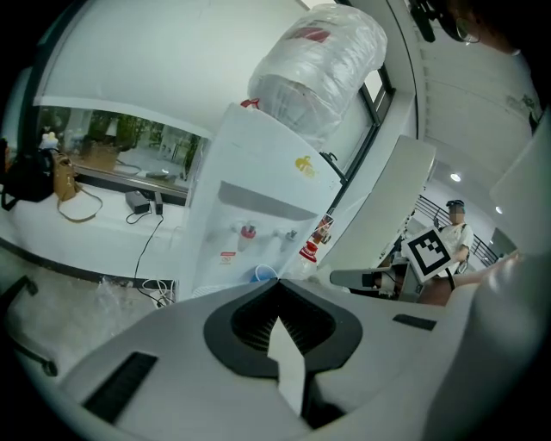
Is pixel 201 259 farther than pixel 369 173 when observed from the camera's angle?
No

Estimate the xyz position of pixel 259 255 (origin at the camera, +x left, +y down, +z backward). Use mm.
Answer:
(44, 100, -340)

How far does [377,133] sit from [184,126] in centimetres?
183.4

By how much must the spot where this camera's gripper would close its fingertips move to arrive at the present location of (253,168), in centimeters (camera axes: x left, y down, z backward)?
(3.9, -12.2, -6.1)

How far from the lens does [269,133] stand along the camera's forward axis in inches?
6.06

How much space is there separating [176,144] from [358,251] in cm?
170.3

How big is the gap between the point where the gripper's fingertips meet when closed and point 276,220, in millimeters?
196

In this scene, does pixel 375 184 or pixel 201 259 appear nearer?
pixel 201 259

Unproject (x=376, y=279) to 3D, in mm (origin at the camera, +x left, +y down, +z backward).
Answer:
(-154, 94, -159)

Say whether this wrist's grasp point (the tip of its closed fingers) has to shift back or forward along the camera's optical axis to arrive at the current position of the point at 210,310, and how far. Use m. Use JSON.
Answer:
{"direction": "back", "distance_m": 0.050}

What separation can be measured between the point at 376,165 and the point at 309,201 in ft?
4.69

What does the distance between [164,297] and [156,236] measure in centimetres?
35.6

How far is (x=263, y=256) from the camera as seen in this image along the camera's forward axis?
351 mm

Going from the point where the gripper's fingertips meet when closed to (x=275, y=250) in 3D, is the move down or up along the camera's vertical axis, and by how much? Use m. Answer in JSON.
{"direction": "down", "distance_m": 0.037}

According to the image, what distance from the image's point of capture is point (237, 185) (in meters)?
0.17

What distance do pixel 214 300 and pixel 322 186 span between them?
0.867 ft

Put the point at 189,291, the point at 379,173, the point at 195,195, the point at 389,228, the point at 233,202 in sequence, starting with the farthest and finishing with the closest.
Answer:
the point at 379,173, the point at 389,228, the point at 189,291, the point at 233,202, the point at 195,195

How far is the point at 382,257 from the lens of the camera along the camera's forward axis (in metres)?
1.03

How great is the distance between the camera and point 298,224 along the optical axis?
1.122 feet

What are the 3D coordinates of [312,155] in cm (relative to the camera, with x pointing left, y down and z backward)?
(-6.2, -10.7, -20.5)

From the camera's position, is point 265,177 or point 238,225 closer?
point 265,177

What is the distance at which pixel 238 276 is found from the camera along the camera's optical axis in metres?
0.35

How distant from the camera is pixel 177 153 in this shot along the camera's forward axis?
2.047 ft

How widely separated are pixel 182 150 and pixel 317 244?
1314 mm

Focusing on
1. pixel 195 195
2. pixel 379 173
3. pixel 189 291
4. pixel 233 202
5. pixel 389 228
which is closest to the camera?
pixel 195 195

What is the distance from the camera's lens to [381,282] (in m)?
0.15

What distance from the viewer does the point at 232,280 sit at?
1.109 ft
